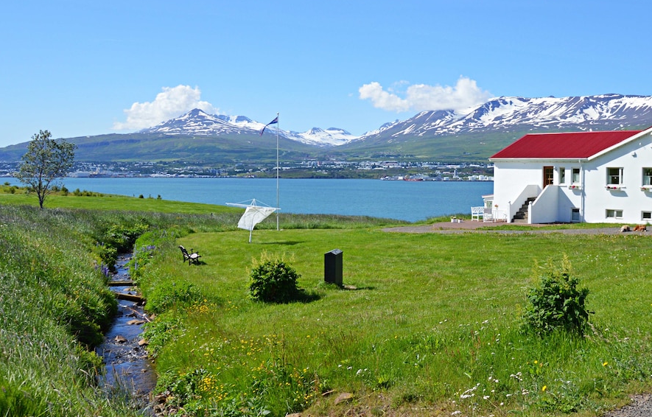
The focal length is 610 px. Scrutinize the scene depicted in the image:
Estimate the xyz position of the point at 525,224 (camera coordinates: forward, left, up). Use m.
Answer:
(38.80, -12.99, -1.04)

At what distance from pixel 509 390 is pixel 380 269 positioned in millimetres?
13350

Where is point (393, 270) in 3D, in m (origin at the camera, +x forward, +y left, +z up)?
(21.06, -2.37, -2.17)

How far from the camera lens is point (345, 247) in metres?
27.8

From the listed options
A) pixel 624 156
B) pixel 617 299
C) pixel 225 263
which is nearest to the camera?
pixel 617 299

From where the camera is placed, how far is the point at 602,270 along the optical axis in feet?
59.8

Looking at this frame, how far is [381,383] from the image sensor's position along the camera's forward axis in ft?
30.6

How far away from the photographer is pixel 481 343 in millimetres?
9914

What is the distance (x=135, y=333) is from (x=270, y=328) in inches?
184

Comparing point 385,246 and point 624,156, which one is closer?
point 385,246

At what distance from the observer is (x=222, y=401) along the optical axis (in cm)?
952

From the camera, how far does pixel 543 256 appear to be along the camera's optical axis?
2246cm

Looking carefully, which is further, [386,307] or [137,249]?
[137,249]

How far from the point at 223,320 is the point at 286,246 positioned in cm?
1383

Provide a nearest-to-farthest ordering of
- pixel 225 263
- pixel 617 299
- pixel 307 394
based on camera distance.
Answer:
pixel 307 394
pixel 617 299
pixel 225 263

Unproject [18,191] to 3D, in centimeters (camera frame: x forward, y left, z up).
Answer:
(6944, 3412, 187)

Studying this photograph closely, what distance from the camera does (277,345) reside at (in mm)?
11467

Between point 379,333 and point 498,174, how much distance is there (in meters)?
34.6

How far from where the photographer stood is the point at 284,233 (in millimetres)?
35770

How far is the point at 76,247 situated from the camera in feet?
83.7

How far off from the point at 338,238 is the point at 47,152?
32435 millimetres

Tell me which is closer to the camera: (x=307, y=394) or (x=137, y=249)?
(x=307, y=394)

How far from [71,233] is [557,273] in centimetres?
2542
